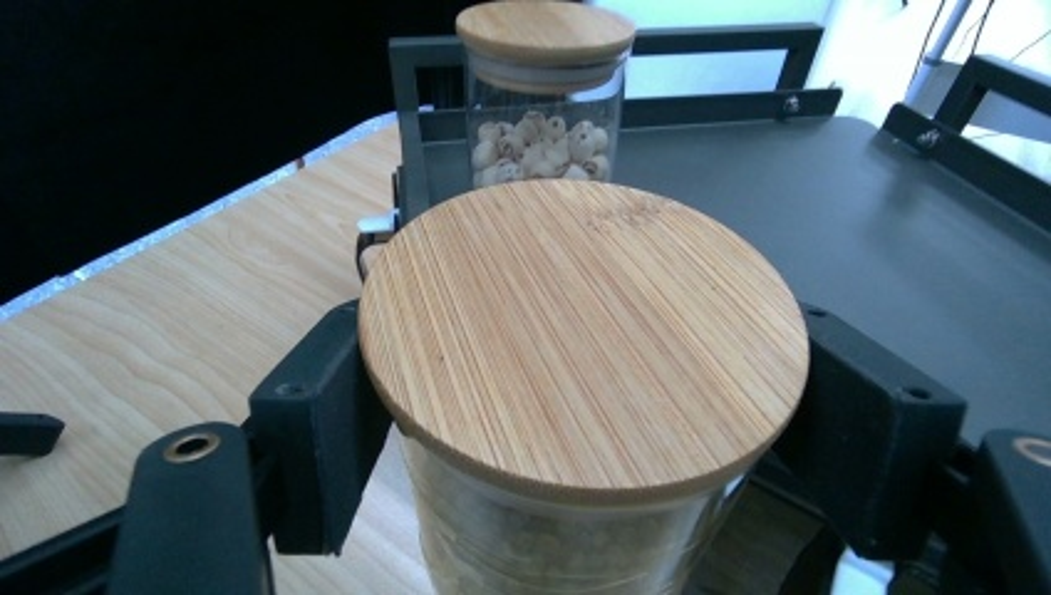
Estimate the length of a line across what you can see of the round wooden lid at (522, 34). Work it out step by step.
Physical span ≈ 6.1 cm
Edge pixels: (459, 34), (633, 34)
Span in pixels = 633 - 459 = 174 px
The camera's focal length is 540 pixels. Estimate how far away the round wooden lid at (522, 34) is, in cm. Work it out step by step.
Depth = focal length × physical span / span in pixels = 540 × 6.1 / 174 = 18.9 cm
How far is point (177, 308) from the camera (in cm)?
38.5
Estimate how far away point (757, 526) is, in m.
0.174
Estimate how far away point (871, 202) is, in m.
0.274
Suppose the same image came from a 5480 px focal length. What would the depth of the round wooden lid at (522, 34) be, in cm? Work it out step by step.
Depth = focal length × physical span / span in pixels = 5480 × 6.1 / 174 = 192.1 cm
